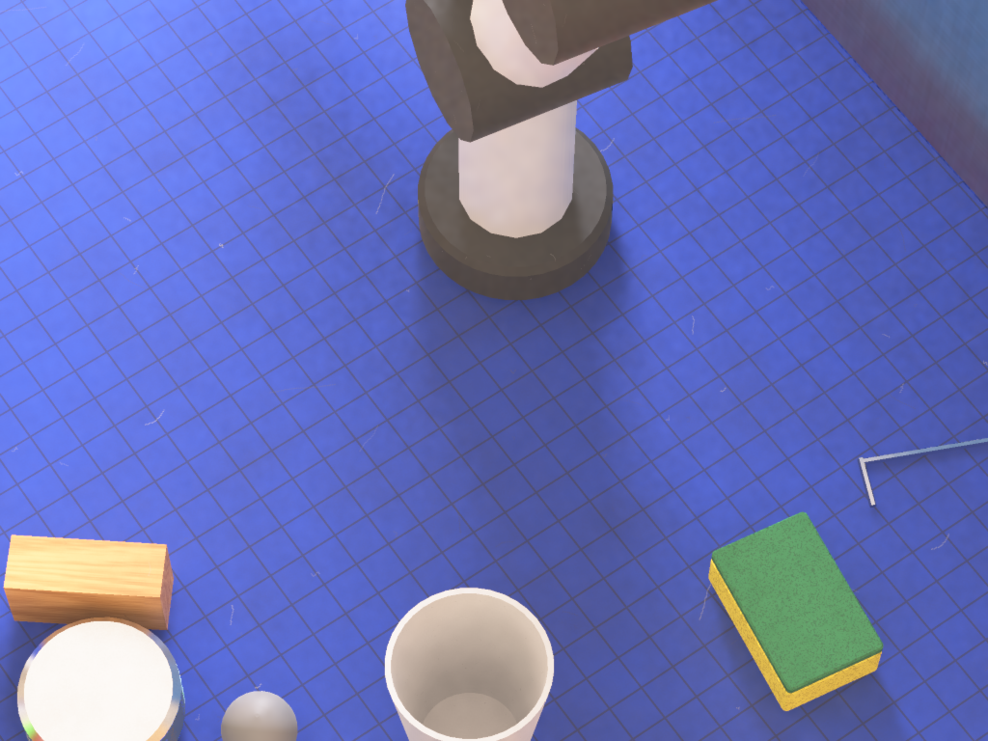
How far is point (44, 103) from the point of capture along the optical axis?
1.850 meters

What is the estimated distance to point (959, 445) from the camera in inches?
68.67

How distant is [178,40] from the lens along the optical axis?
1.871m

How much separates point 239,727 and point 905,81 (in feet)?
1.956

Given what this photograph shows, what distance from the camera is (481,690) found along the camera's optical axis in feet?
5.481

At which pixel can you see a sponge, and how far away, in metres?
(795, 611), 1.667 metres

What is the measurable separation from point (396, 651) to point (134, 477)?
0.751 feet

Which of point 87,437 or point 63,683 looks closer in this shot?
point 63,683

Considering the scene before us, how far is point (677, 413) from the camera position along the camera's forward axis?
1.757 meters

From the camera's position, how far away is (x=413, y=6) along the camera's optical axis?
164.0cm

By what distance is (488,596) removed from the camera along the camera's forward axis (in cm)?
159.1

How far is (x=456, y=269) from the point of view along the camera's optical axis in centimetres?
177.7

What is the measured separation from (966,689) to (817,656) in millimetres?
88

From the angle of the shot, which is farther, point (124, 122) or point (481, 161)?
point (124, 122)

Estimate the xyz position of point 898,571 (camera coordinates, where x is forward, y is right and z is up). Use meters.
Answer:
(1.712, 0.219, -0.109)

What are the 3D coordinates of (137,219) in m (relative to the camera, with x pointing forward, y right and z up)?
(1.814, -0.204, 0.086)

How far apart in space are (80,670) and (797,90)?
548 mm
